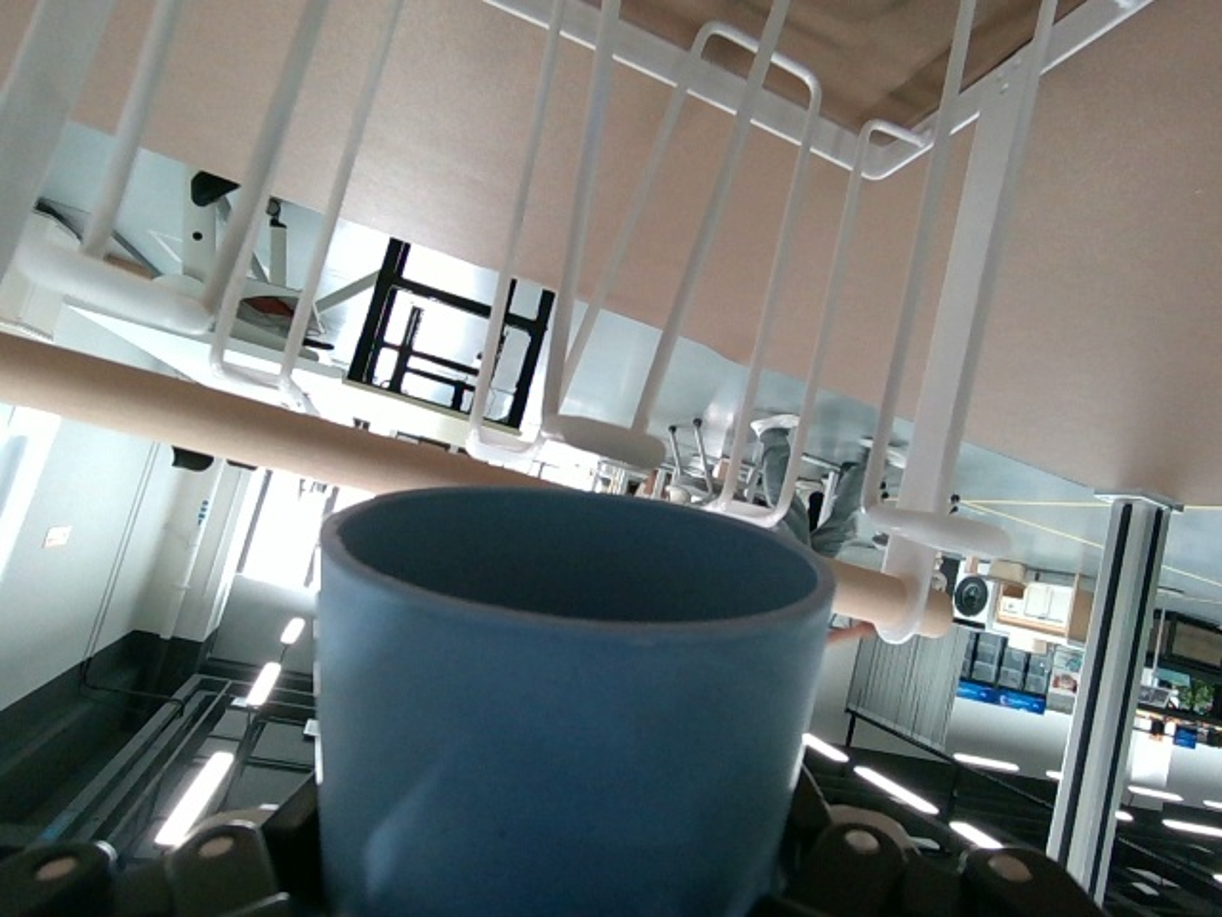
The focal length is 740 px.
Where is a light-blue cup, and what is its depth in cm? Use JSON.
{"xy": [566, 679], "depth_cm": 7.8}
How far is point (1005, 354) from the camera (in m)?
0.445
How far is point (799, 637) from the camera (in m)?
0.088
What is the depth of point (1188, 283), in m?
0.314
